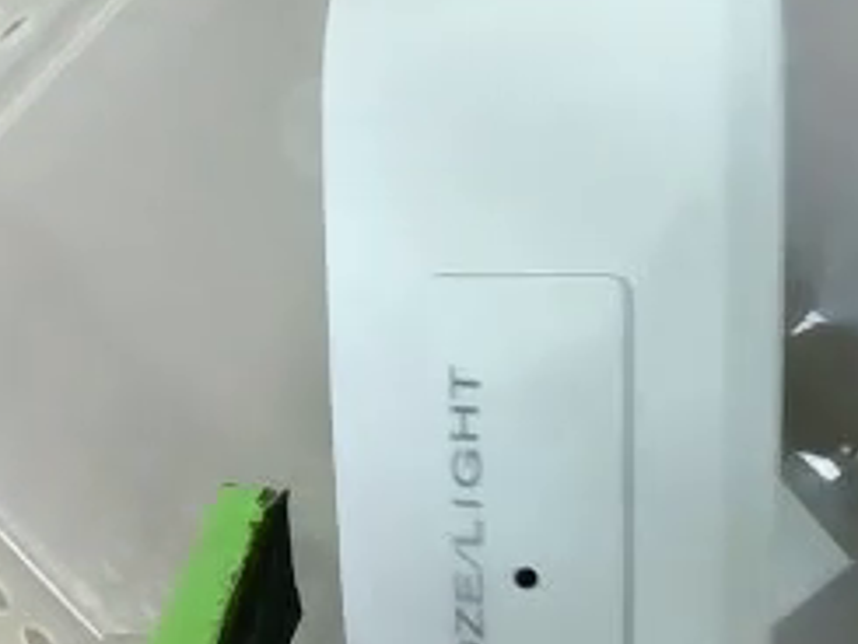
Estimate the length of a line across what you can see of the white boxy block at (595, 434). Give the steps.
Real size: about 4.9 cm
Edges: (330, 434), (779, 434)
Size in the image = 779 - 330 = 449 px
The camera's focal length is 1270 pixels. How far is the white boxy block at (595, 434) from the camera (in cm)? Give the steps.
Depth = focal length * real size / size in the image = 1270 * 4.9 / 449 = 13.9 cm
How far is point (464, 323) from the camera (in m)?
0.133
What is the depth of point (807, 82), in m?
0.201
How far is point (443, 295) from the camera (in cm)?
13.3
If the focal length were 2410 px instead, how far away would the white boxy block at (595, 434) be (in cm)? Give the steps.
Depth = focal length * real size / size in the image = 2410 * 4.9 / 449 = 26.3 cm
